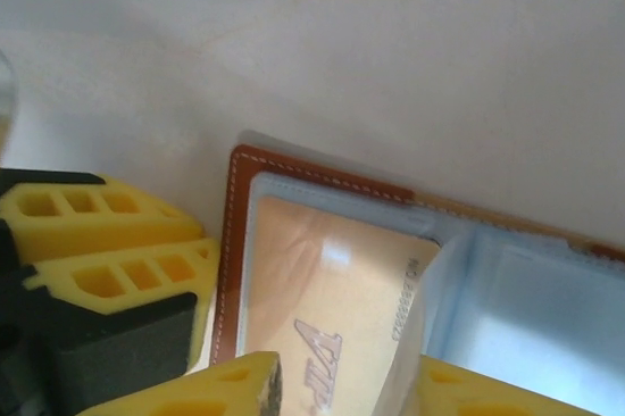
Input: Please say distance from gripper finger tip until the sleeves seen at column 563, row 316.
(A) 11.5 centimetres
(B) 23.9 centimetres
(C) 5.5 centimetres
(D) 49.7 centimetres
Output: C
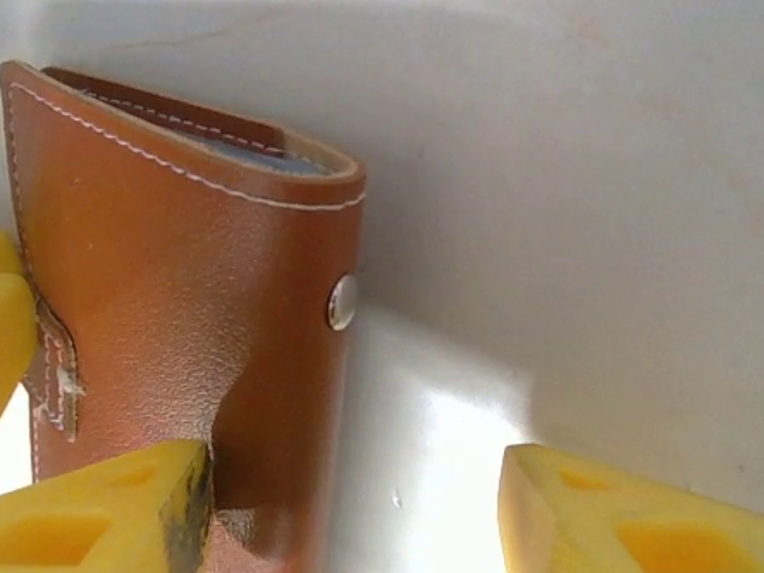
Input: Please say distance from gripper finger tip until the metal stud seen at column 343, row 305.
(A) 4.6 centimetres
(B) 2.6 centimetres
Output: B
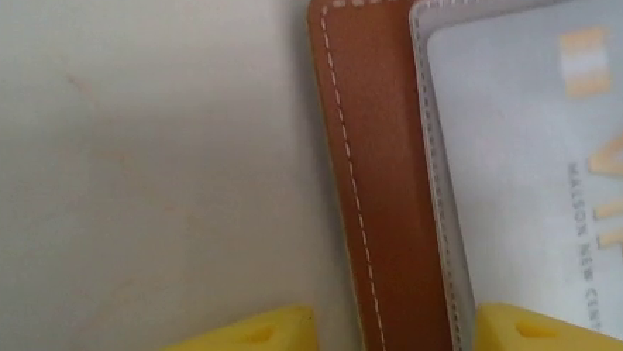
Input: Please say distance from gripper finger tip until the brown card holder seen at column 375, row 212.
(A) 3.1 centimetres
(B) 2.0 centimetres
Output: B
